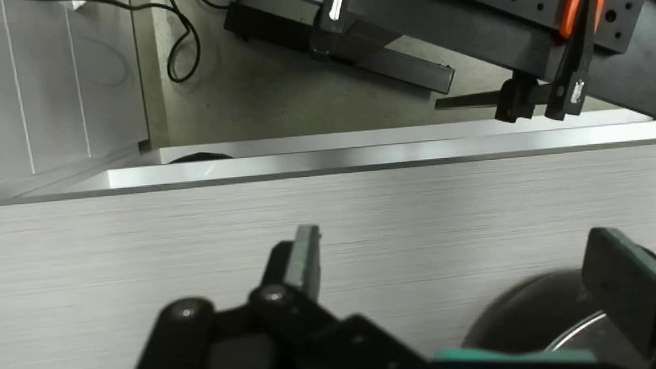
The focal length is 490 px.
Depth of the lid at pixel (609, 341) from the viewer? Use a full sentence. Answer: In this image, the depth of the lid at pixel (609, 341) is roughly 42.5 cm.
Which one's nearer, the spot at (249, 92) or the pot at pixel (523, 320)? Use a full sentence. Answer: Checking the spot at (249, 92) against the pot at pixel (523, 320), the one with less depth is the pot at pixel (523, 320).
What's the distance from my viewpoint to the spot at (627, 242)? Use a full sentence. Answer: The spot at (627, 242) appears at a camera distance of 13.9 cm.
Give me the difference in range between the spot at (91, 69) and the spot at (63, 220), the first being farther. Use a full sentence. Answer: Relative to the spot at (63, 220), the spot at (91, 69) is further back by 50.7 cm.
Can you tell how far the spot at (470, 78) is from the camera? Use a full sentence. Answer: The z-distance from the camera to the spot at (470, 78) is 144.4 cm.
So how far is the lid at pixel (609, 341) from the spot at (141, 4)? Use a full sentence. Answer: Measured point to point, the lid at pixel (609, 341) and the spot at (141, 4) are 133.8 cm apart.
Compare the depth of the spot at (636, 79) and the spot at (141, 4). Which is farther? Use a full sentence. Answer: Of the two, the spot at (636, 79) and the spot at (141, 4), the farther is the spot at (141, 4).
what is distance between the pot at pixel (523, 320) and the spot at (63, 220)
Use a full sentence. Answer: The direct distance between the pot at pixel (523, 320) and the spot at (63, 220) works out to 42.7 cm.
